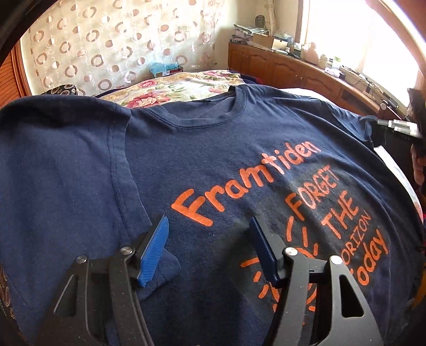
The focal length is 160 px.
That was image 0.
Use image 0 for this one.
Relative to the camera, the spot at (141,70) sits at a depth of 1447 millimeters.
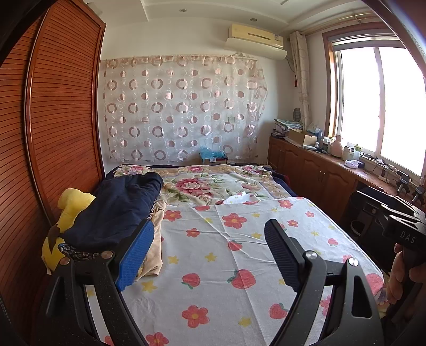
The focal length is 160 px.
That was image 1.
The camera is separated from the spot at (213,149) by 2245 millimeters.
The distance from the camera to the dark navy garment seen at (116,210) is 306 millimeters.
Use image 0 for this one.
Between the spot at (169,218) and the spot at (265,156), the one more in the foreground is the spot at (169,218).
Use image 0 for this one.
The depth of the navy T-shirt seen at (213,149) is 175 millimeters.
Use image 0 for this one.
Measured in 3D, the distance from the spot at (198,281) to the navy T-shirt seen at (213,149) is 129 millimeters.
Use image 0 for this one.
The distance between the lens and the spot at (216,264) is 105 millimeters.
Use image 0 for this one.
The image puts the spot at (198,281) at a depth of 96 millimeters.
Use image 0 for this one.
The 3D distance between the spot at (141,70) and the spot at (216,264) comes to 2010 millimeters.
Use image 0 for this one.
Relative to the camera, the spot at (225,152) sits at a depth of 173 millimeters.
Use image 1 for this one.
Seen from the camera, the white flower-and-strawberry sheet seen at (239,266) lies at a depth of 301 millimeters.
